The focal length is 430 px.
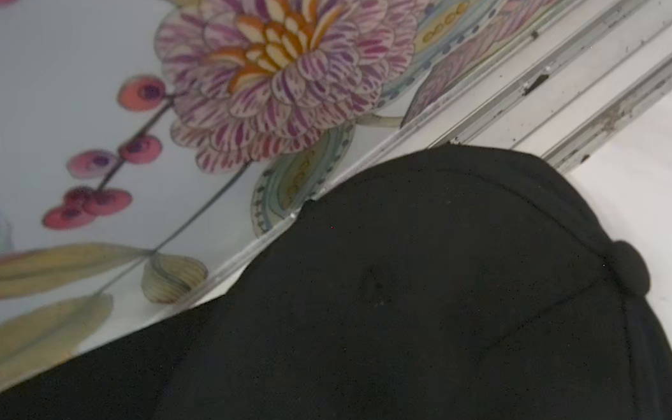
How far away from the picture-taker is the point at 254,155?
6.23 inches

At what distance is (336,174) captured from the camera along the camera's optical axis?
7.90 inches

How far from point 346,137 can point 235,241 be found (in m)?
0.064

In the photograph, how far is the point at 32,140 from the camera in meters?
0.114

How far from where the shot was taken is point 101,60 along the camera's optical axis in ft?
0.351

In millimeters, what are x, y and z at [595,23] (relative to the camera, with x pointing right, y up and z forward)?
(121, 82, 185)

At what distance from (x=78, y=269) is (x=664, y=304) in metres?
0.185

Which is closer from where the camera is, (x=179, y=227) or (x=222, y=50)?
(x=222, y=50)

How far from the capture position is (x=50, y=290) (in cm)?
15.9

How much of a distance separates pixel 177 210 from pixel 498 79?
5.64 inches

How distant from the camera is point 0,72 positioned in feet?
0.328

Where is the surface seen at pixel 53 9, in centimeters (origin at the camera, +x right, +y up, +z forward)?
(-5.0, 3.4, 9.5)

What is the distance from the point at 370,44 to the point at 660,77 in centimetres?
10.3

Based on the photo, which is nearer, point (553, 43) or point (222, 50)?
point (222, 50)

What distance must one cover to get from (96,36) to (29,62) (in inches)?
0.51

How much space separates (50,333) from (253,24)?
132 millimetres

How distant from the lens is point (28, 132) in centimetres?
11.2

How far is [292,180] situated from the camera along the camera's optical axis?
0.184 meters

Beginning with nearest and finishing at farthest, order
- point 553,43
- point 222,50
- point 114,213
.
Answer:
1. point 222,50
2. point 114,213
3. point 553,43

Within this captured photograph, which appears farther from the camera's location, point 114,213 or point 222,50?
point 114,213

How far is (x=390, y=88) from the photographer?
0.563 feet

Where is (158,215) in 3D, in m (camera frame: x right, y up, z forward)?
(-0.056, -0.002, 0.157)

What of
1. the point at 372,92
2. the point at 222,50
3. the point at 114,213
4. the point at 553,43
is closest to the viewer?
the point at 222,50
